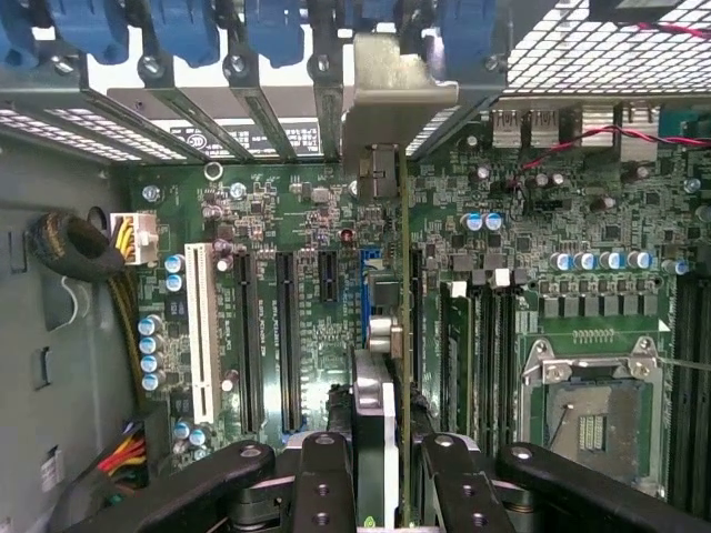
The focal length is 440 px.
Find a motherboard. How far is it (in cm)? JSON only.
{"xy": [549, 267], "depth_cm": 22.1}
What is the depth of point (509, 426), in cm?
22.5
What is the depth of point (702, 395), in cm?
22.6
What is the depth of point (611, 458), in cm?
22.9
